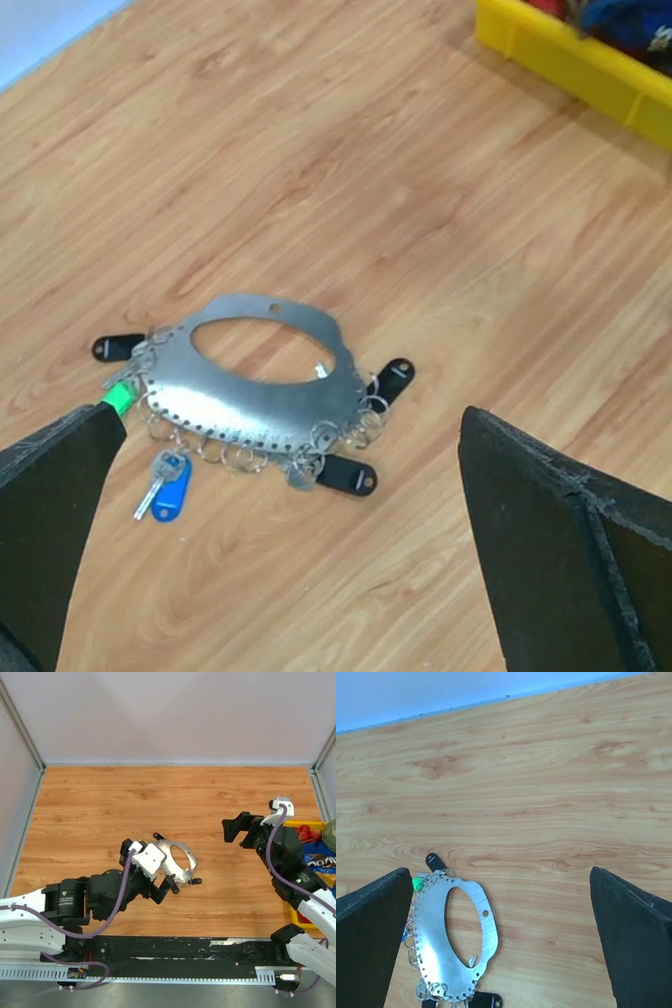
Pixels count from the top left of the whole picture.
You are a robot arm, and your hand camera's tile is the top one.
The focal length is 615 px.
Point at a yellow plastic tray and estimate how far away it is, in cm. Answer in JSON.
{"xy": [668, 121], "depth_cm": 46.3}
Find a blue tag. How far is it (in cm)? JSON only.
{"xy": [168, 492], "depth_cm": 43.1}
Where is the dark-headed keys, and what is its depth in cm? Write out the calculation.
Pixel: (346, 474)
Opposite edges: (322, 467), (377, 485)
Apparent span = √((377 − 322)² + (485 − 467)²) = 58 px
Actual span ≈ 3.7 cm
Distance = focal length × actual span / apparent span = 615 × 3.7 / 58 = 39.2 cm
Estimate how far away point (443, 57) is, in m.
0.571
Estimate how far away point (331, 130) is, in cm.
55.3
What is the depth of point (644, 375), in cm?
41.6
